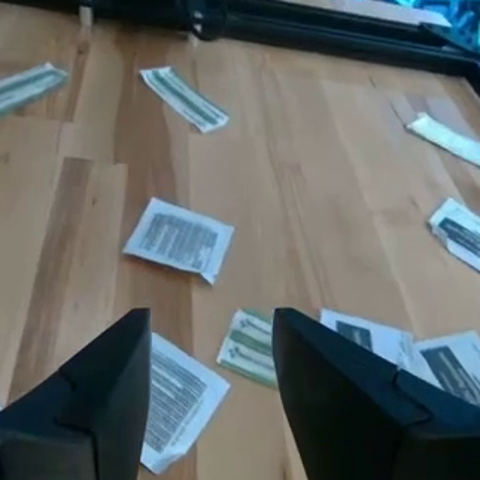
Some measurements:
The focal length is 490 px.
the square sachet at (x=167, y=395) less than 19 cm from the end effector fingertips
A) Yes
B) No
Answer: A
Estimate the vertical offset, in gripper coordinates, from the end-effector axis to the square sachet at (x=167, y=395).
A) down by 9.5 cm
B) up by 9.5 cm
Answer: A
